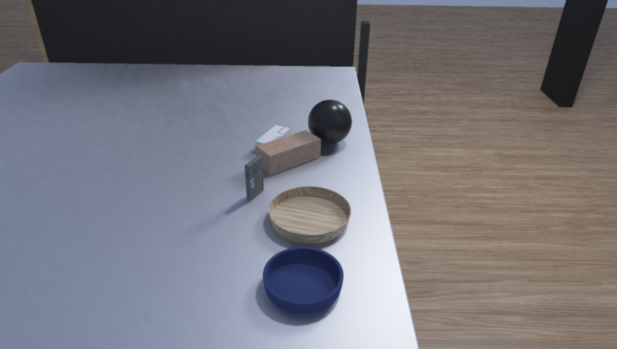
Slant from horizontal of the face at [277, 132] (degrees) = 1
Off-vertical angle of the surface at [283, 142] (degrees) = 90
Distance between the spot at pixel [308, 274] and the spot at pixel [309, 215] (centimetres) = 10.0
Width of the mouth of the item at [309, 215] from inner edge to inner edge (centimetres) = 9.7
